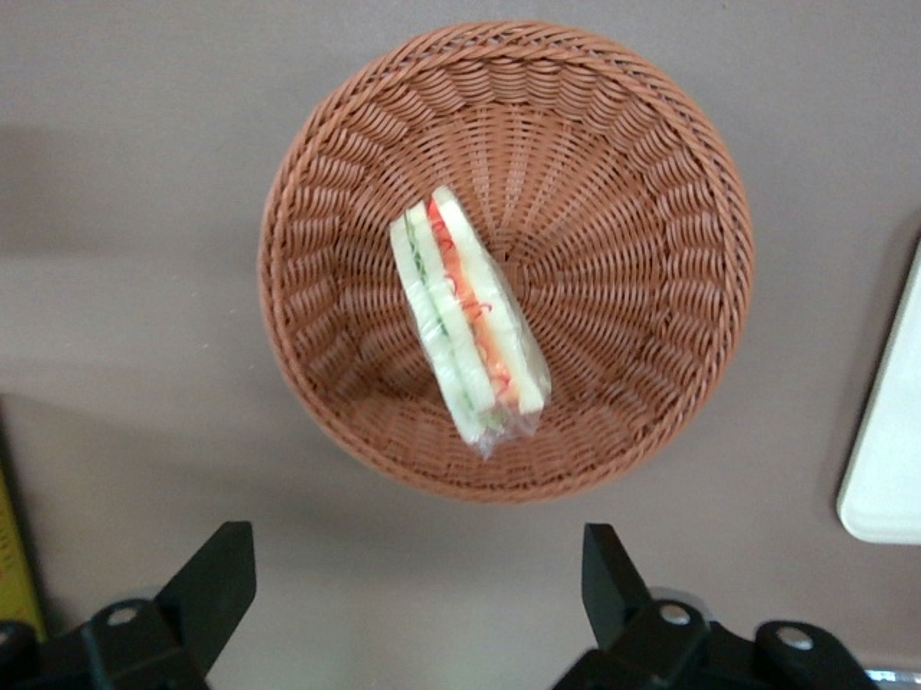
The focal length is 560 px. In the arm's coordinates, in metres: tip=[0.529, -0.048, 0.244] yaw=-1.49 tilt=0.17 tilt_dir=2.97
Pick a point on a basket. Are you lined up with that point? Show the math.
Basket: pixel (633, 189)
Spot straight below the gripper: (450, 366)
Error right in the image ≈ 0.111 m
Error up in the image ≈ 0.085 m
Image right, in the arm's axes = (cos(yaw), sin(yaw)) = (cos(-1.49), sin(-1.49)) = (0.081, -0.997)
Image up, in the arm's axes = (-sin(yaw), cos(yaw)) = (0.997, 0.081)
Move = error right × image right + error up × image up = 0.111 × (0.081, -0.997) + 0.085 × (0.997, 0.081) = (0.094, -0.104) m
Target = tip + move = (0.529, -0.048) + (0.094, -0.104) = (0.623, -0.152) m
Distance to move = √(0.094² + (-0.104)²) = 0.140 m
Lined up (within 0.02 m)? 0.140 ≥ 0.02, so no
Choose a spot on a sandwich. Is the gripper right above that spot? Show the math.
Sandwich: pixel (468, 331)
Spot straight below the gripper: (450, 366)
Error right in the image ≈ 0.009 m
Error up in the image ≈ 0.017 m
Image right, in the arm's axes = (cos(yaw), sin(yaw)) = (cos(-1.49), sin(-1.49)) = (0.081, -0.997)
Image up, in the arm's axes = (-sin(yaw), cos(yaw)) = (0.997, 0.081)
Move = error right × image right + error up × image up = 0.009 × (0.081, -0.997) + 0.017 × (0.997, 0.081) = (0.018, -0.008) m
Target = tip + move = (0.529, -0.048) + (0.018, -0.008) = (0.547, -0.056) m
Distance to move = √(0.018² + (-0.008)²) = 0.01970 m
Lined up (within 0.02 m)? 0.01970 < 0.02, so yes
